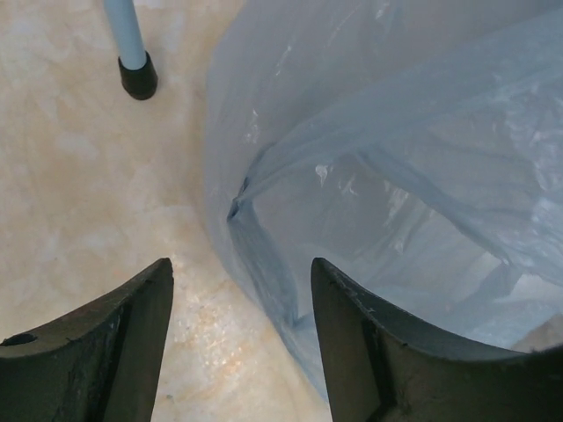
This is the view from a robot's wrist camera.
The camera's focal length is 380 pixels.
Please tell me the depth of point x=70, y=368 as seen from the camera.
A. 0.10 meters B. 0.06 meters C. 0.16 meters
B. 0.06 meters
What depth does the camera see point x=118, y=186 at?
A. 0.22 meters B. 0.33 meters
A. 0.22 meters
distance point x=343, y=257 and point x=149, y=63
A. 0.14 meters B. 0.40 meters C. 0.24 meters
A. 0.14 meters
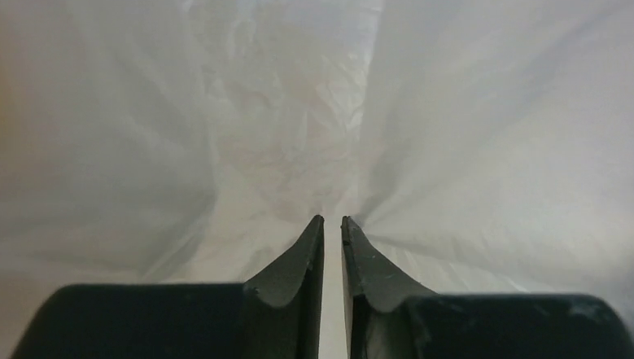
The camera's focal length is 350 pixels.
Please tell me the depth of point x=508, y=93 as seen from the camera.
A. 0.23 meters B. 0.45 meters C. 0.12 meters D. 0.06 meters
A. 0.23 meters
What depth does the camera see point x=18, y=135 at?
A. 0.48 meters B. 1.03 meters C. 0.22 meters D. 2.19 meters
C. 0.22 meters
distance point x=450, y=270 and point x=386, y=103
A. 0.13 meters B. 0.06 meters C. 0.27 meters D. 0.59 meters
A. 0.13 meters
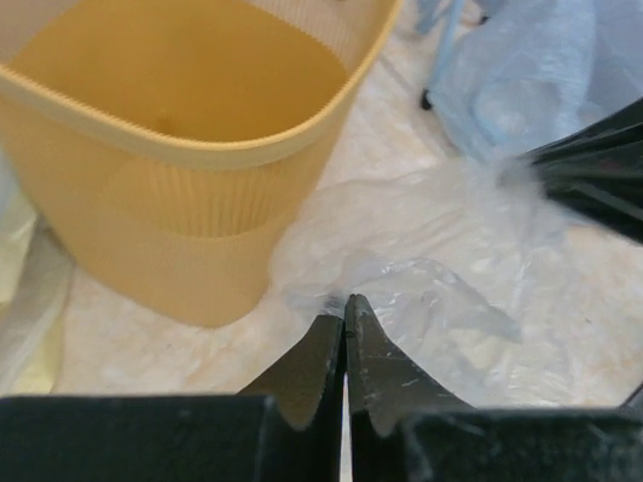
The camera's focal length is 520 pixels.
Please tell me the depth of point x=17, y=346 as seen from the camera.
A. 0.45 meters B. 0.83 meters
A. 0.45 meters
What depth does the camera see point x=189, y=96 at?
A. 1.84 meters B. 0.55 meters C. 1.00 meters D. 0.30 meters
B. 0.55 meters
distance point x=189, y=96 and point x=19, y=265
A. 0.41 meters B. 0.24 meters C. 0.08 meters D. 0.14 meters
B. 0.24 meters
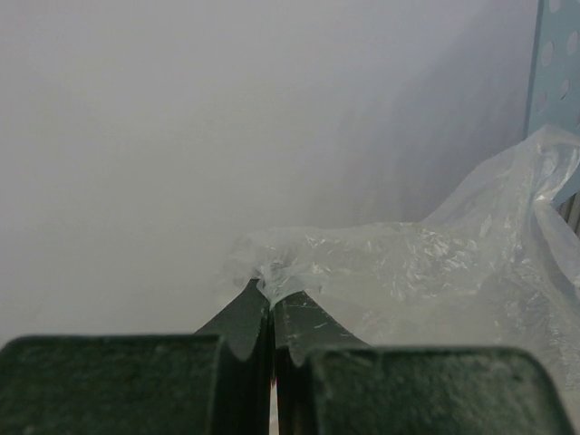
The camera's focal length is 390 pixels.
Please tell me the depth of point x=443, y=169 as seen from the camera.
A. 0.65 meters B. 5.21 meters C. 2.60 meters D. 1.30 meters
A. 0.65 meters
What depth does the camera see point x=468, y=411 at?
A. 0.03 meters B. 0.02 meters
A. 0.03 meters
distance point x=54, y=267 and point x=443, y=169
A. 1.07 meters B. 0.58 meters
B. 0.58 meters
